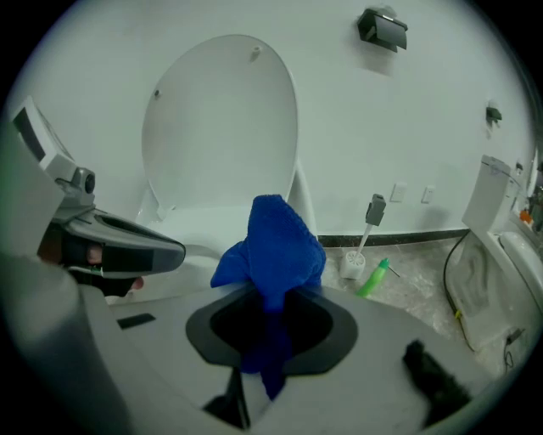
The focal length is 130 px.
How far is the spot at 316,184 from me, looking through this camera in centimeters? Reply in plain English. Approximately 53.0 cm.
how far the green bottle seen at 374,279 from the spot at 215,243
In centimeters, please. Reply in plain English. Close to 51.6 cm.
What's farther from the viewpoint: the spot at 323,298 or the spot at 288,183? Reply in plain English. Farther: the spot at 288,183
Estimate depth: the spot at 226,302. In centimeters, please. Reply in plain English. Close to 6.1 cm.
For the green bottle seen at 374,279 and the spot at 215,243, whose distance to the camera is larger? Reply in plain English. The green bottle seen at 374,279.
